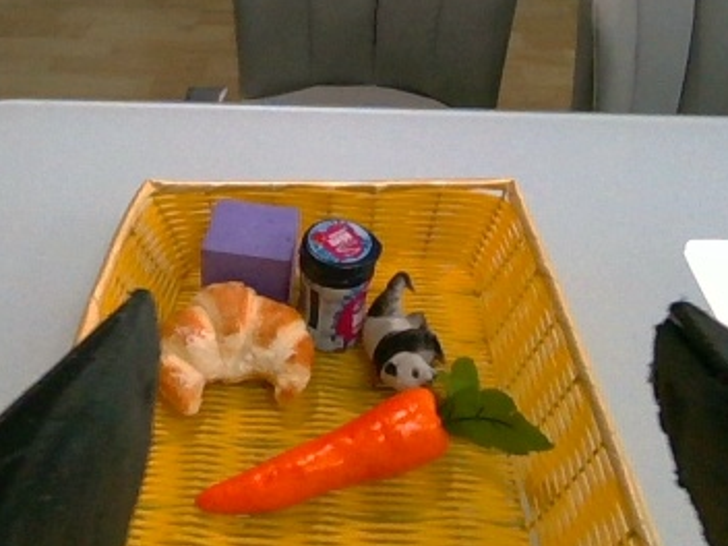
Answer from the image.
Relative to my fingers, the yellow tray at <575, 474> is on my right.
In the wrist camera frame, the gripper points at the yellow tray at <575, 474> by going down.
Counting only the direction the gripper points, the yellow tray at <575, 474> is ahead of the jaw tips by 8.1in.
